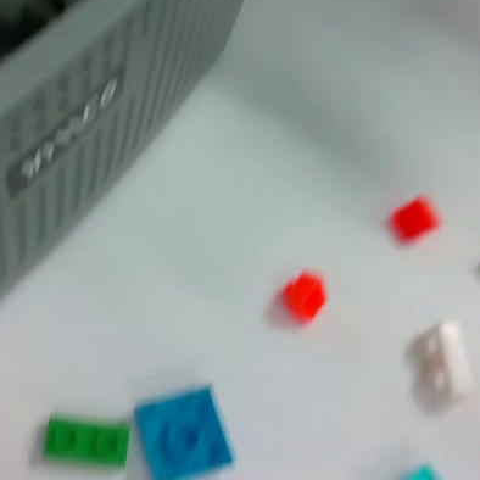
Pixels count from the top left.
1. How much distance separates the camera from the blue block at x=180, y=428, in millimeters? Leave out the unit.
291
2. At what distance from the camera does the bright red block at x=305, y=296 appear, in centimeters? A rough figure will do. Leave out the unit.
32
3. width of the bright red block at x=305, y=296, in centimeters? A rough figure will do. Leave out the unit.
2
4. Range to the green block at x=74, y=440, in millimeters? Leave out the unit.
281
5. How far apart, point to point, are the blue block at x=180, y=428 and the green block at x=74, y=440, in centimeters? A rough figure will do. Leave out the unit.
4
